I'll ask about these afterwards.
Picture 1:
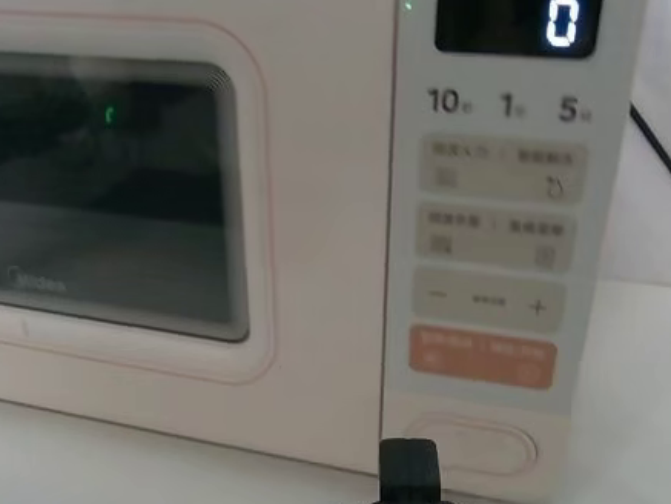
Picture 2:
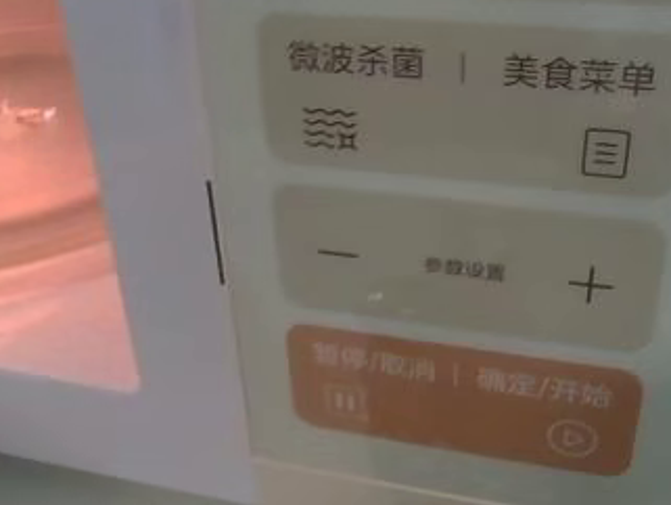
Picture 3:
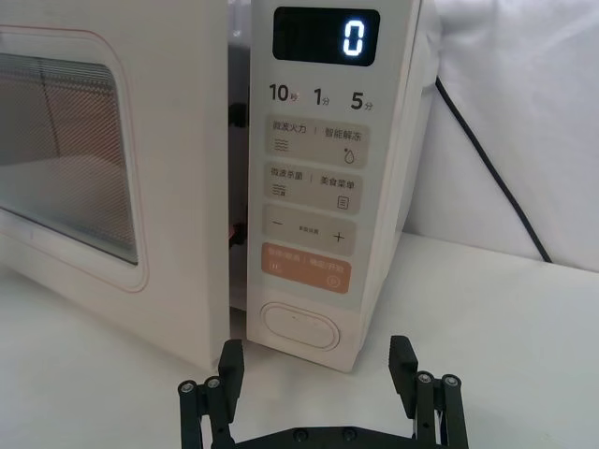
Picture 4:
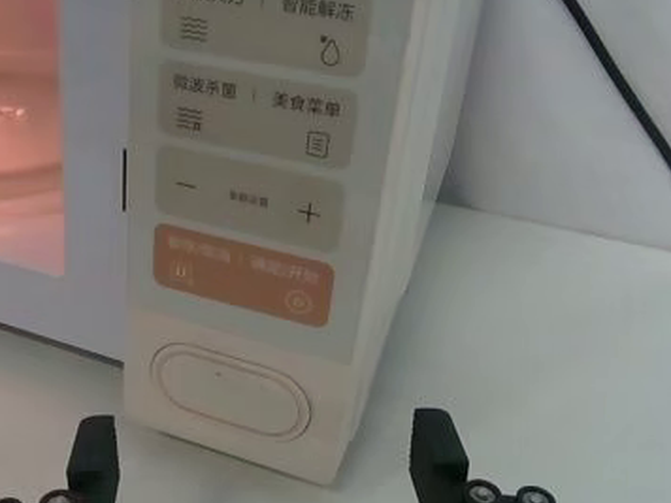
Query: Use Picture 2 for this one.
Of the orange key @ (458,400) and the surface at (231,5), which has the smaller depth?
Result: the surface at (231,5)
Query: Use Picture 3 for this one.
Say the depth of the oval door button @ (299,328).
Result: 25 centimetres
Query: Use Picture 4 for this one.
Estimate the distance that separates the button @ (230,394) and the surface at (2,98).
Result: 30 centimetres
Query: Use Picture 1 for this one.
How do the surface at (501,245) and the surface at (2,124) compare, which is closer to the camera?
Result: the surface at (501,245)
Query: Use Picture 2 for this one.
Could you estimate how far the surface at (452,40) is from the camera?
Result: 11 centimetres
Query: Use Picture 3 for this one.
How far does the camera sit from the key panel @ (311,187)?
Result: 21 centimetres
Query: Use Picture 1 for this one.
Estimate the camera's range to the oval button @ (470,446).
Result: 26 centimetres
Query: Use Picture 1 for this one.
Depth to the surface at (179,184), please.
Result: 26 centimetres
